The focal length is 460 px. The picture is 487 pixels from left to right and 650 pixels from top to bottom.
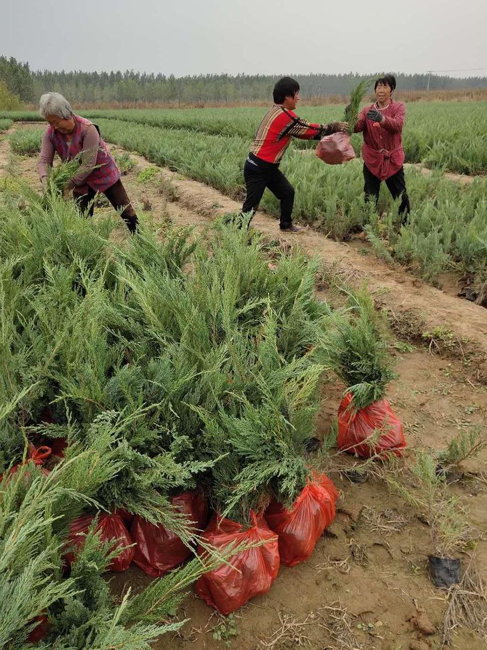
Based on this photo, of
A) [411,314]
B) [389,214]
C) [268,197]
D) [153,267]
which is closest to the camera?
[153,267]

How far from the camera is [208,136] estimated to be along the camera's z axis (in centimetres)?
1410

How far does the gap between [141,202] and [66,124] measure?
164 inches

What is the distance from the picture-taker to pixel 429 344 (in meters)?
3.45

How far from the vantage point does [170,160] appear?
10.5 meters

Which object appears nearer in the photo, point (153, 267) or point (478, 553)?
point (478, 553)

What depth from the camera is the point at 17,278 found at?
2.87 metres

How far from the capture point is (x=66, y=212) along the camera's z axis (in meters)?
3.18

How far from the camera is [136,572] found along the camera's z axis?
192 centimetres

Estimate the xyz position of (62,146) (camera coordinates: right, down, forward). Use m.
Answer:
(-1.65, -1.62, 4.16)

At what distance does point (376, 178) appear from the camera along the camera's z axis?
5.66m

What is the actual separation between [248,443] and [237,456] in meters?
0.14

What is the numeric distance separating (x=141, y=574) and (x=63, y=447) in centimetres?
65

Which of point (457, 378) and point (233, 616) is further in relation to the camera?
point (457, 378)

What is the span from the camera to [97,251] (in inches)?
120

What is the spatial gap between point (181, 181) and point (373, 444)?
815 centimetres

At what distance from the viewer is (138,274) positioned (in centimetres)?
285

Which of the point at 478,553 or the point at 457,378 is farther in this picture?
the point at 457,378

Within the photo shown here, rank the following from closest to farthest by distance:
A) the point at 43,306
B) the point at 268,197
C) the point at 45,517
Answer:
the point at 45,517 < the point at 43,306 < the point at 268,197

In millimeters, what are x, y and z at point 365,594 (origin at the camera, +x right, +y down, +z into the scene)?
(486, 1077, 1842)

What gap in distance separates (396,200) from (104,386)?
14.9 ft

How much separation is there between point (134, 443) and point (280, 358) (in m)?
0.73

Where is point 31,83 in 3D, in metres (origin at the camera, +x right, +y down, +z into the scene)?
(-33.12, -37.66, 70.99)
